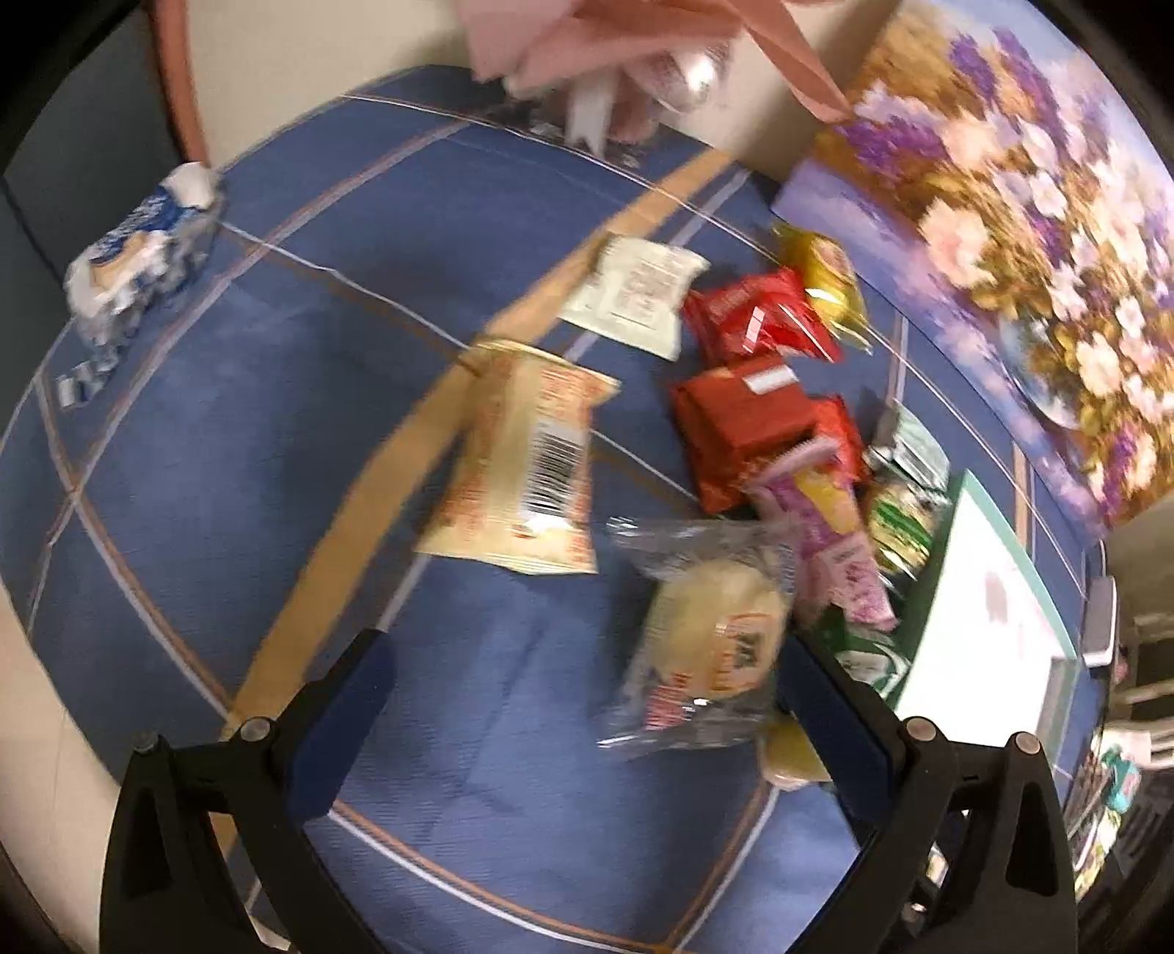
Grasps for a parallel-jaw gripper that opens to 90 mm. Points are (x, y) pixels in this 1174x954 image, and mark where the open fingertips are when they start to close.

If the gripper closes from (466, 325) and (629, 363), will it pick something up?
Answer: No

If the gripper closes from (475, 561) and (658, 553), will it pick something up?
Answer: No

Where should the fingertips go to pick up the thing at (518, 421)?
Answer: [[444, 443], [607, 478]]

